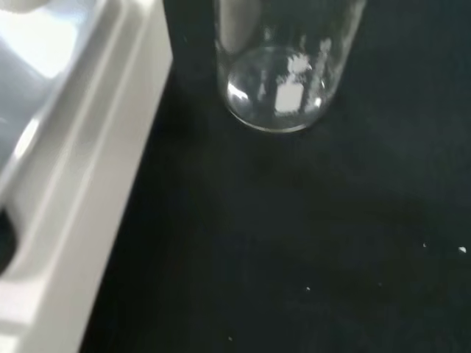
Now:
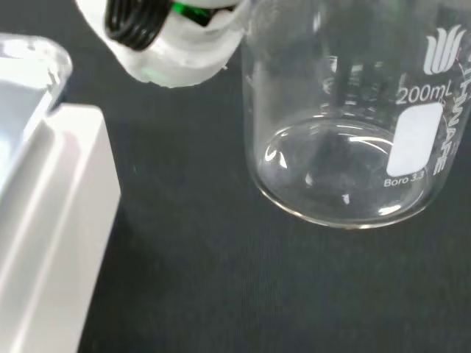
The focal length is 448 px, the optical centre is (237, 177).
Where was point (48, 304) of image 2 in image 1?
[116, 133]
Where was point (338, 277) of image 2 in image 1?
[348, 140]
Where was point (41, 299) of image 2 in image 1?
[110, 128]
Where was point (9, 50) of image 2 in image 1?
out of view
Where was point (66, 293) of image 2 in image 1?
[128, 128]
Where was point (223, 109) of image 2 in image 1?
out of view
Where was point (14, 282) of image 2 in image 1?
[91, 112]
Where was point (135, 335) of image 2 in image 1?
[180, 169]
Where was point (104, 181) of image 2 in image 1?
[156, 43]
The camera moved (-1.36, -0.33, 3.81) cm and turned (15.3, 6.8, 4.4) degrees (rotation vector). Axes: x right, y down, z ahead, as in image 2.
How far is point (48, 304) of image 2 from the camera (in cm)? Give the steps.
Same point in image 1: (116, 133)
Lens distortion: small
Corrected for the turn = (116, 133) rotated by (-15.3, -6.8, -4.4) degrees = (56, 266)
Shift in y = 266 − 304 = -38 px
Pixels from centre = 266 − 177 = 89 px
Depth = (focal length × move down − pixels from centre × move ahead) ÷ shift = (448 × (-0.33) − 89 × 3.81) ÷ (-38) = (-147.84 − 339.09) ÷ (-38) = -486.93 ÷ (-38) = 12.8 cm
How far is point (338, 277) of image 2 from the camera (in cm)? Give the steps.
Same point in image 1: (348, 140)
Lens distortion: small
Corrected for the turn = (348, 140) rotated by (-15.3, -6.8, -4.4) degrees = (295, 254)
Shift in x = 295 − 338 = -43 px
Pixels from centre = 295 − 237 = 58 px
Depth = (focal length × move right − pixels from centre × move ahead) ÷ shift = (448 × (-1.36) − 58 × 3.81) ÷ (-43) = (-609.28 − 220.98) ÷ (-43) = -830.26 ÷ (-43) = 19.3 cm
